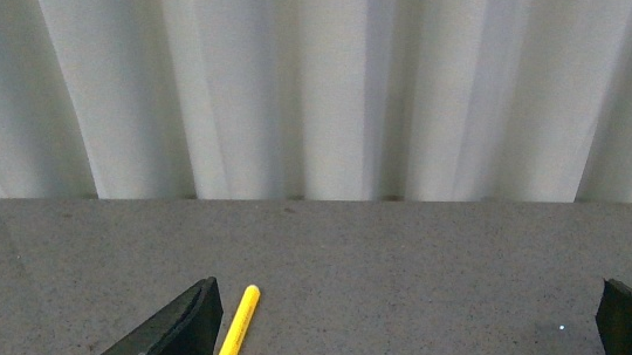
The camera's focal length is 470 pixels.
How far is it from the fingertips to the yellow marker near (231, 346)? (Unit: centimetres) 34.8 cm
